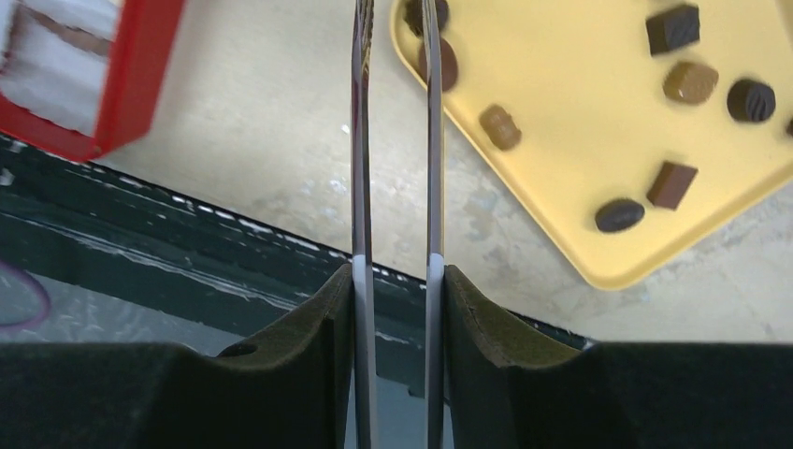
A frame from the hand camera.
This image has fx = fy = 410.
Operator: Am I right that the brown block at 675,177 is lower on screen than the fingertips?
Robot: no
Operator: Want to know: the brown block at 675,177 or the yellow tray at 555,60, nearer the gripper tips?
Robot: the yellow tray
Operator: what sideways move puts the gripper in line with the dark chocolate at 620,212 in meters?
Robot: right by 0.171 metres
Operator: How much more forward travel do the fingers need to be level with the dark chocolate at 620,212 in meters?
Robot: 0.128 metres
